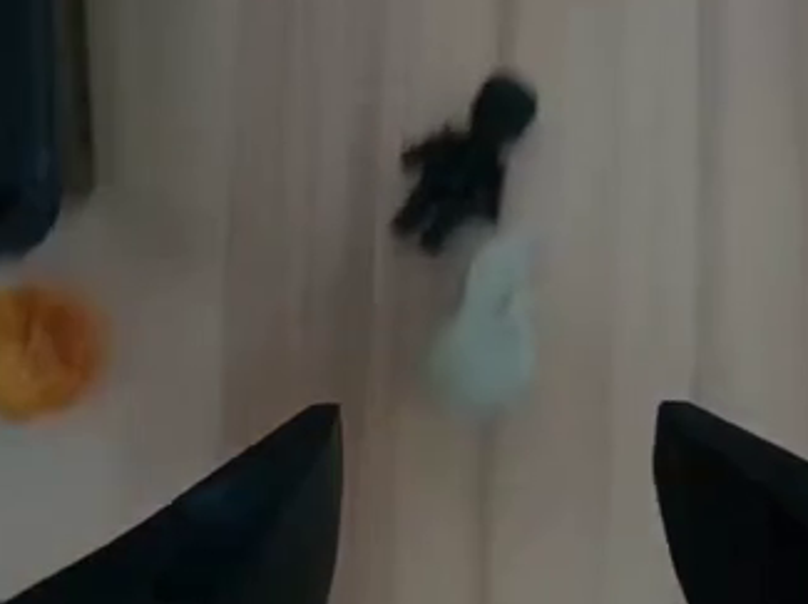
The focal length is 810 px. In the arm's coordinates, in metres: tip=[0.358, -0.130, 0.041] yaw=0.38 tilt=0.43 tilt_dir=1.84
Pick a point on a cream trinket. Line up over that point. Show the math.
Cream trinket: at (483, 336)
Where the gripper would land: (459, 415)
Gap right in the image ≈ 0.005 m
Gap up in the image ≈ 0.015 m
Image right, in the arm's axes = (cos(yaw), sin(yaw)) = (cos(0.38), sin(0.38)) = (0.929, 0.371)
Image up, in the arm's axes = (-sin(yaw), cos(yaw)) = (-0.371, 0.929)
Move = gap right · image right + gap up · image up = 0.005 · (0.929, 0.371) + 0.015 · (-0.371, 0.929) = (-0.001, 0.016) m
Goal = tip + move = (0.358, -0.130) + (-0.001, 0.016) = (0.357, -0.114) m
Length of the move = √((-0.001)² + 0.016²) = 0.016 m
Lined up to begin with (within 0.02 m)? 0.016 < 0.02, so yes
